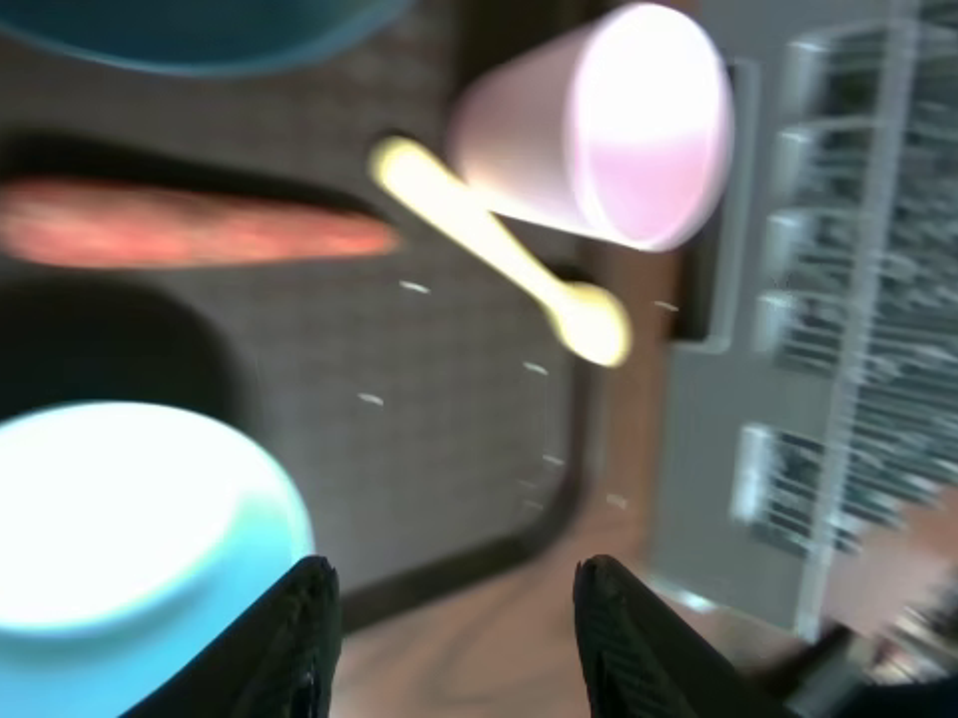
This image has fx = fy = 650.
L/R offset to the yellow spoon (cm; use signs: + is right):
6
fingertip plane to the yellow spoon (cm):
21
